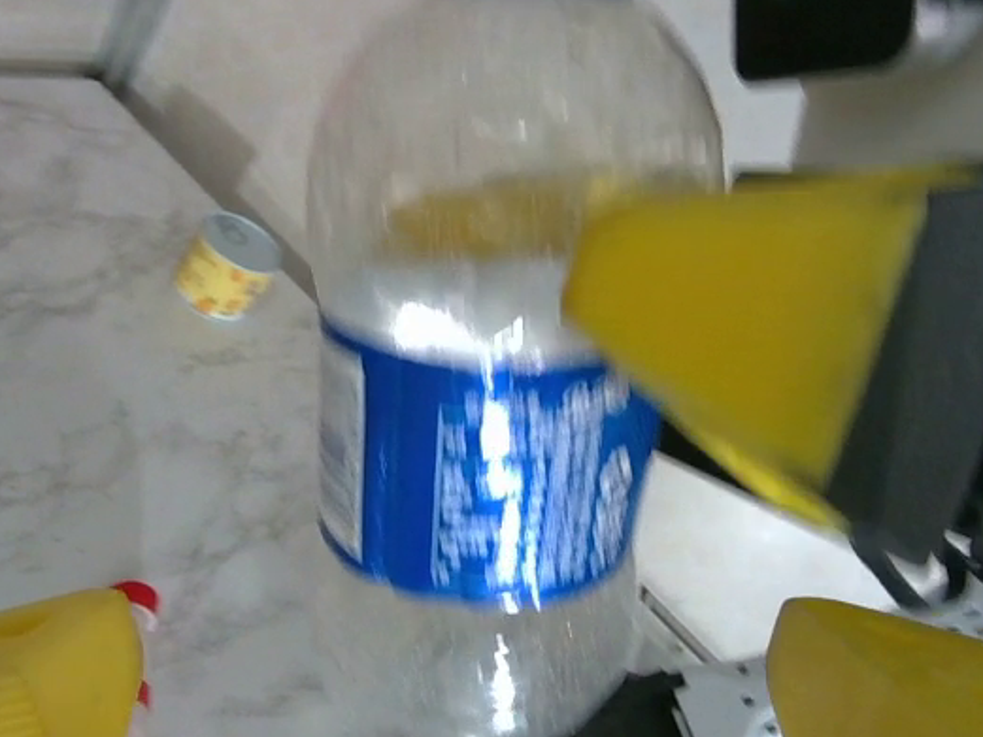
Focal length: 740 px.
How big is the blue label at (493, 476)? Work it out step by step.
Real size ≈ 5.1 cm
Opposite edges: (321, 450), (636, 498)
Size in pixels = √((636 - 321)² + (498 - 450)²) = 319 px
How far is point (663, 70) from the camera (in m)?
0.096
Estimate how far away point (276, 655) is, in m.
0.469
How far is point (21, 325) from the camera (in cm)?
51.2
